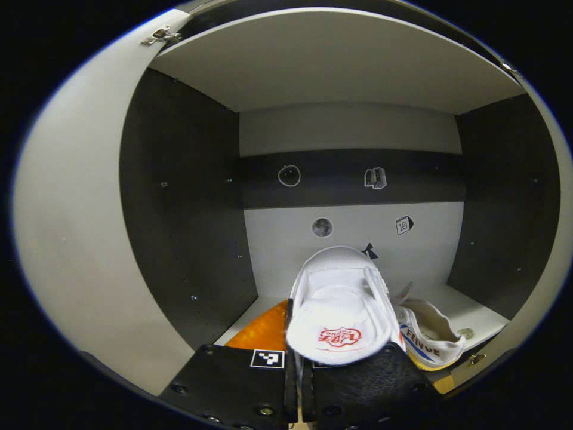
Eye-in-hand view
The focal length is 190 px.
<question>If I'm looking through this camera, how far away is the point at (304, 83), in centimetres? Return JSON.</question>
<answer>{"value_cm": 22.6}</answer>
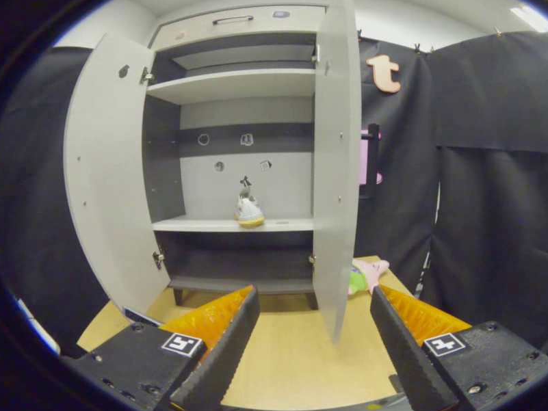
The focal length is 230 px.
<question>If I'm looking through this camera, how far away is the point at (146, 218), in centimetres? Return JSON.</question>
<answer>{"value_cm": 53.9}</answer>
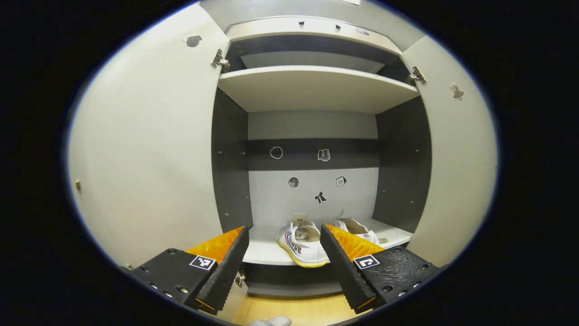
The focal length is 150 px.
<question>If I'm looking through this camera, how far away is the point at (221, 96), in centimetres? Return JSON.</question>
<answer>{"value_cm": 25.4}</answer>
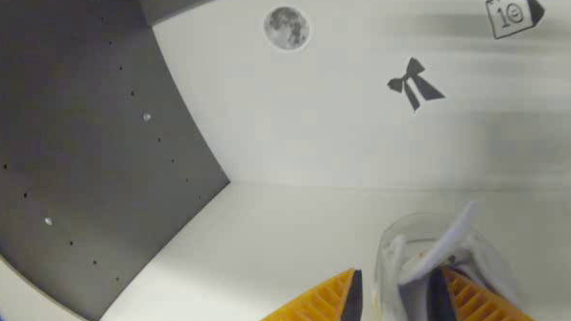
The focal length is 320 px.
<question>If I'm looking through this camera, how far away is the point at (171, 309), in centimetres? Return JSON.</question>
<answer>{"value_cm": 23.6}</answer>
